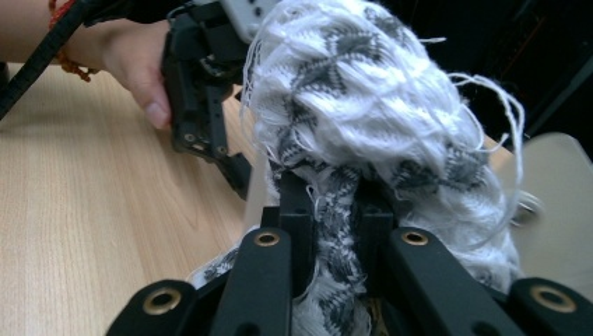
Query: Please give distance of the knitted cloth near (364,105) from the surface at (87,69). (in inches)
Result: 11.3
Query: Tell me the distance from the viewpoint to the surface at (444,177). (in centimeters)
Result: 7.7
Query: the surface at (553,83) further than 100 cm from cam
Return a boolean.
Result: True
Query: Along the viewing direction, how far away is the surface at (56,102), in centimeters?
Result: 30.2
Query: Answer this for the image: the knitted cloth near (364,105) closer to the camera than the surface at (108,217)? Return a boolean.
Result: True
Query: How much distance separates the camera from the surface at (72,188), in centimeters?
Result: 23.5
